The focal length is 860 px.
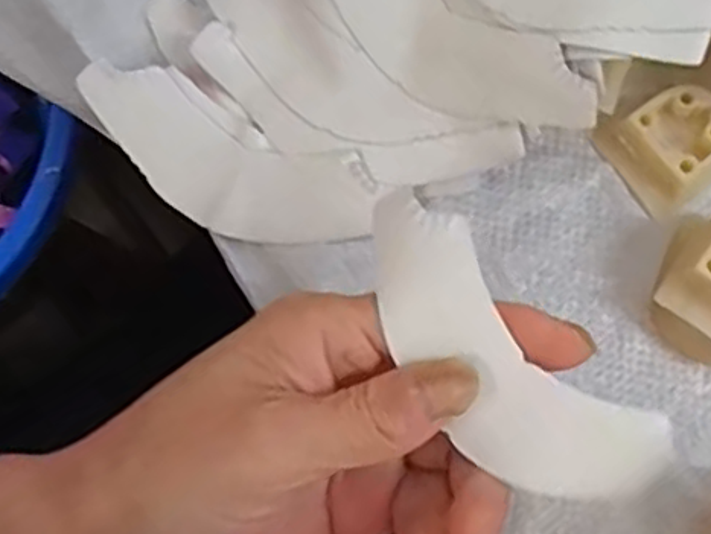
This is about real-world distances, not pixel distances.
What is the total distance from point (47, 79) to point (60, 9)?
3.9 centimetres

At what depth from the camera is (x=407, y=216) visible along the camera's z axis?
0.228m

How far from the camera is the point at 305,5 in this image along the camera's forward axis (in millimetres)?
285

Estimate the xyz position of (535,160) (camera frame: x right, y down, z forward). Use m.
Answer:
(0.064, -0.038, 0.296)

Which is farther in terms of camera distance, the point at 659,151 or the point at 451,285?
the point at 659,151

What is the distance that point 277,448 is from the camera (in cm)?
20.7

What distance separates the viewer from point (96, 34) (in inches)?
12.33

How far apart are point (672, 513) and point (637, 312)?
0.209 feet

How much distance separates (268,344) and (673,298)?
12.9cm

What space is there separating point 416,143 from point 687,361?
11.6 cm

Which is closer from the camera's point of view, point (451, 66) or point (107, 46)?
point (451, 66)

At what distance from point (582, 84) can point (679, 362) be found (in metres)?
0.103

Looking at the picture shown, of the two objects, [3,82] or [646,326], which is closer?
[646,326]

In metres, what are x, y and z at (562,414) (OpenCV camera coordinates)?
(0.054, 0.038, 0.221)

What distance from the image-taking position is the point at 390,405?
21.5 centimetres

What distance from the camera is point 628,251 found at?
28.7 cm

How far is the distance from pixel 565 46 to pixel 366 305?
0.309 feet

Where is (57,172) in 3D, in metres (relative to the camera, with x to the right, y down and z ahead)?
(-0.132, -0.044, 0.405)

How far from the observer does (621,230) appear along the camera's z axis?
0.289 metres

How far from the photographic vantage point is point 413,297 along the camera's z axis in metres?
0.226

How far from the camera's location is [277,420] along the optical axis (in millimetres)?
210

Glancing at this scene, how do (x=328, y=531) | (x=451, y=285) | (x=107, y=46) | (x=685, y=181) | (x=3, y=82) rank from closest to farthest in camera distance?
1. (x=451, y=285)
2. (x=328, y=531)
3. (x=685, y=181)
4. (x=107, y=46)
5. (x=3, y=82)

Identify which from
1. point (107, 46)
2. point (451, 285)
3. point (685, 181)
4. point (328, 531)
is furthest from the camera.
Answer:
point (107, 46)
